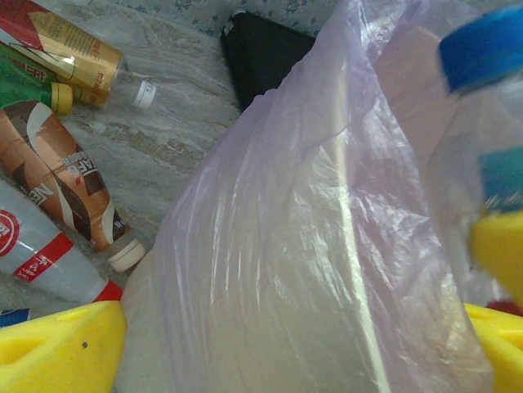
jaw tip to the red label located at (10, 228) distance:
23.5 cm.
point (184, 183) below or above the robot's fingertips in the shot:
Above.
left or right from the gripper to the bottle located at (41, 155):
Left.
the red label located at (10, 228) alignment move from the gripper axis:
Left by 19.0 cm; down by 5.0 cm.
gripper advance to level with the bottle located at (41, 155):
17.6 cm.
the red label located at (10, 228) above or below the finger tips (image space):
Above.
